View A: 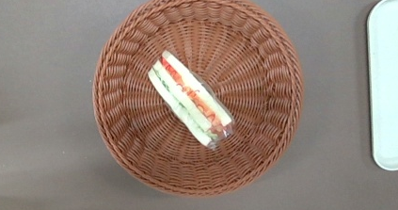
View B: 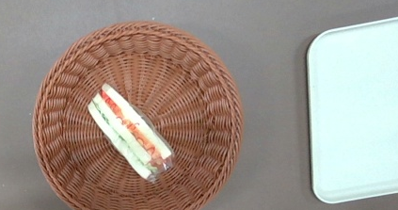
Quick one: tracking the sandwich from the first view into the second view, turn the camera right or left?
Left.
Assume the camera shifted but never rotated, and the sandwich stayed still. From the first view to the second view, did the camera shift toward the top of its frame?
Yes.
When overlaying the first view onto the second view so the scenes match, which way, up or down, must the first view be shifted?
Down.
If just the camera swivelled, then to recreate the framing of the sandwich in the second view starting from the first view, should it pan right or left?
Right.
